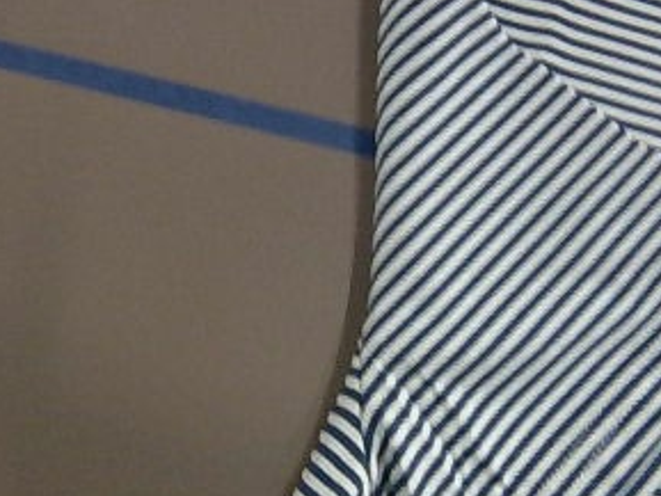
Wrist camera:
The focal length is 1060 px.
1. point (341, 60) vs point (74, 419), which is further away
Point (341, 60).
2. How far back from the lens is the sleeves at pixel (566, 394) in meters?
Approximately 0.346 meters.
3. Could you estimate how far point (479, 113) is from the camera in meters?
Approximately 0.372 meters.
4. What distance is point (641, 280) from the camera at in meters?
Approximately 0.361 meters.
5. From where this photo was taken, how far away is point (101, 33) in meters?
Approximately 0.367 meters.
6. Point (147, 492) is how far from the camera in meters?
Approximately 0.321 meters.
